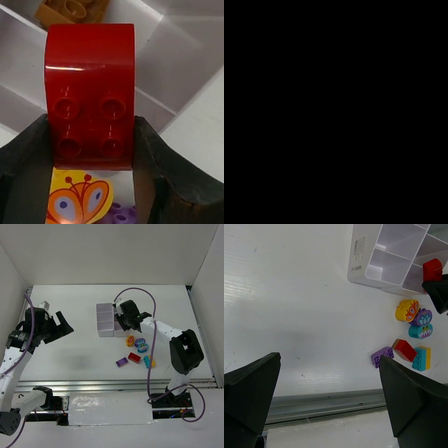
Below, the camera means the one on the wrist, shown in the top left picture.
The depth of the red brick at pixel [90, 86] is 0.125 m.
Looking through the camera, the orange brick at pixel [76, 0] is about 0.185 m away.
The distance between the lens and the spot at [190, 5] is 0.175 m.
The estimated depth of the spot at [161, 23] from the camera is 0.229 m.
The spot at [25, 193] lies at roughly 0.098 m from the camera.
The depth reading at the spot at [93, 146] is 0.136 m.
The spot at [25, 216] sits 0.099 m from the camera.
